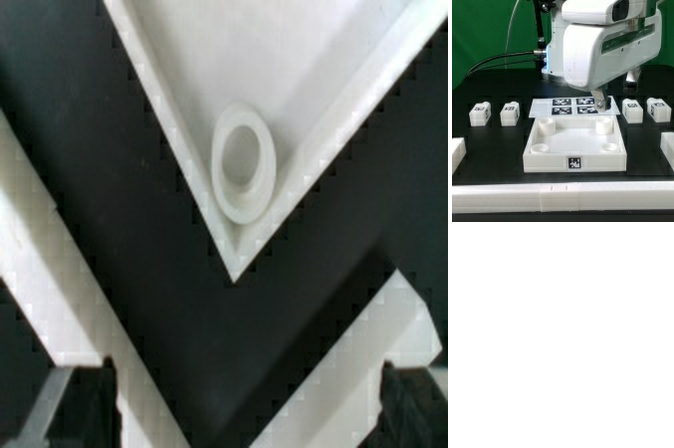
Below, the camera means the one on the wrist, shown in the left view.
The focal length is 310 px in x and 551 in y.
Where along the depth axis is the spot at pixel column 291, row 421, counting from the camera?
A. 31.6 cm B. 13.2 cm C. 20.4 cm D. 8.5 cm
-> C
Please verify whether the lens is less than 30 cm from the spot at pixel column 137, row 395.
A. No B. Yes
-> B
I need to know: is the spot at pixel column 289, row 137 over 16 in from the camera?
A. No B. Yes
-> A
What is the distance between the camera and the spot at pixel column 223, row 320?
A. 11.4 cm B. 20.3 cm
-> B
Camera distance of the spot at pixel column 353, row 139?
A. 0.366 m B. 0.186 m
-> B
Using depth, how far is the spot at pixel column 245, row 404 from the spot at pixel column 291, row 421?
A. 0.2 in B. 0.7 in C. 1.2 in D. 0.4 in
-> C
